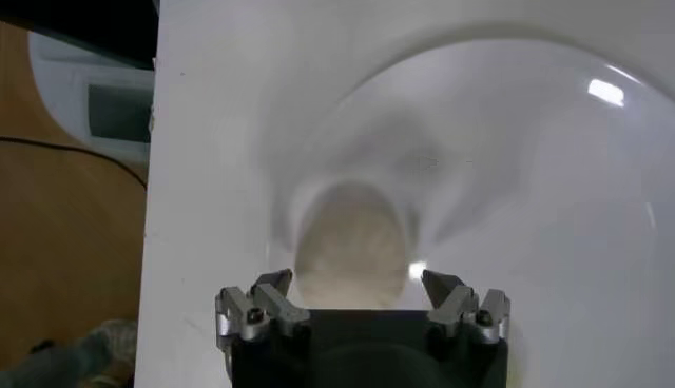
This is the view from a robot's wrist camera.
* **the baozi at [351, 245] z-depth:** 26 cm
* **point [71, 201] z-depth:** 105 cm
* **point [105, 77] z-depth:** 80 cm
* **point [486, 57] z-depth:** 23 cm
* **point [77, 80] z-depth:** 81 cm
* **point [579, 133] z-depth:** 24 cm
